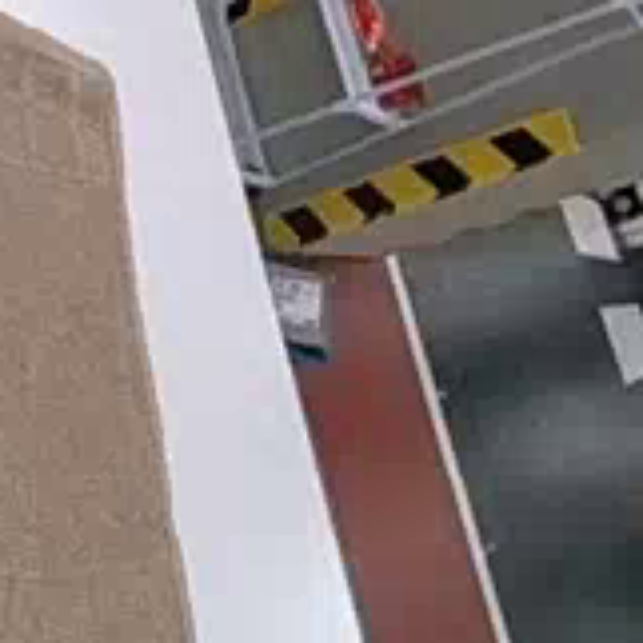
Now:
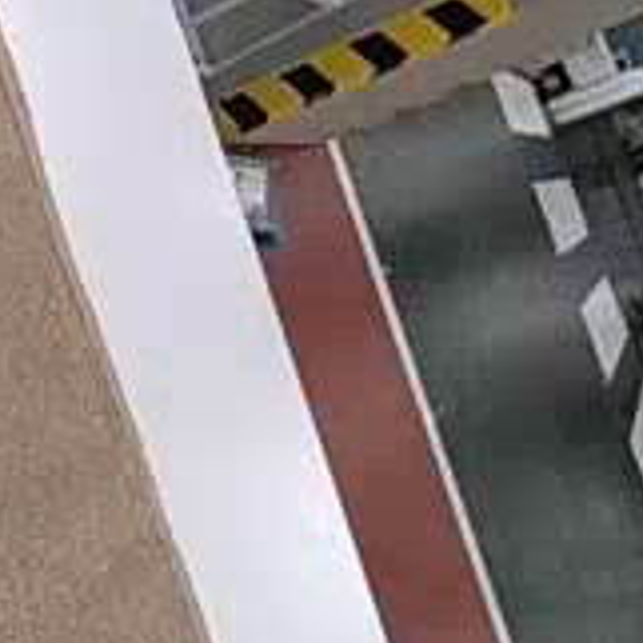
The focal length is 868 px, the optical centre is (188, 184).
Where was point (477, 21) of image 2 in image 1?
[543, 153]
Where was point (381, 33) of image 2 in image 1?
[446, 158]
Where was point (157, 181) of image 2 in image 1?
[211, 346]
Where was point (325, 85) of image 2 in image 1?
[387, 204]
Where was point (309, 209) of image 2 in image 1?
[363, 324]
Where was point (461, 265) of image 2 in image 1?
[519, 391]
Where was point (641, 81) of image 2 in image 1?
out of view
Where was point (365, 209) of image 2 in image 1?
[421, 327]
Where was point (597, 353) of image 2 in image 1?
out of view
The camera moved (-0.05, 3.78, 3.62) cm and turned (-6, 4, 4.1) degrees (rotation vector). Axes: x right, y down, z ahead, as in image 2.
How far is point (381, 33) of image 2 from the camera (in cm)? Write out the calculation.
Match in image 1: (446, 158)
Lens distortion: small
Corrected for the turn = (446, 158) rotated by (6, -4, -4.1) degrees = (378, 52)
Shift in y = 52 - 33 = 19 px
Pixels from centre = 52 - 184 = -132 px
Depth = (focal length * move down - pixels from centre * move ahead) / shift = (868 * 3.78 - (-132) * 3.62) / 19 = (3281.04 - (-477.84)) / 19 = 3758.88 / 19 = 197.8 cm
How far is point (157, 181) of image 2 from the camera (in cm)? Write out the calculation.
Match in image 1: (211, 346)
Lens distortion: small
Corrected for the turn = (211, 346) rotated by (6, -4, -4.1) degrees = (159, 254)
Shift in y = 254 - 181 = 73 px
Pixels from centre = 254 - 184 = 70 px
Depth = (focal length * move down - pixels from centre * move ahead) / shift = (868 * 3.78 - 70 * 3.62) / 73 = (3281.04 - 253.4) / 73 = 3027.64 / 73 = 41.5 cm
